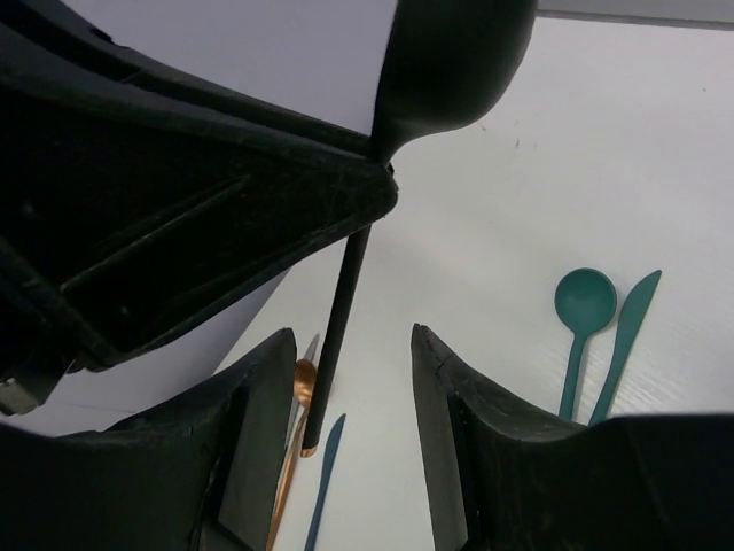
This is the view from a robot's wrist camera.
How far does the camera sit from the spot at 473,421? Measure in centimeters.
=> The spot at 473,421 is at a depth of 7.4 centimetres.
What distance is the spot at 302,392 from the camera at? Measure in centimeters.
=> The spot at 302,392 has a depth from the camera of 45.0 centimetres.
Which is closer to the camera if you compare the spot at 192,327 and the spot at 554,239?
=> Checking the spot at 192,327 against the spot at 554,239, the one with less depth is the spot at 192,327.
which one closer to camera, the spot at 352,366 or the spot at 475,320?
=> In the comparison between the spot at 352,366 and the spot at 475,320, the closer to the camera is the spot at 475,320.
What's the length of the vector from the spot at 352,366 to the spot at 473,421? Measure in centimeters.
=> From the spot at 352,366 to the spot at 473,421 it is 37.9 centimetres.
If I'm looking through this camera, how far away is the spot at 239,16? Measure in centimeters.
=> The spot at 239,16 is at a depth of 44.3 centimetres.
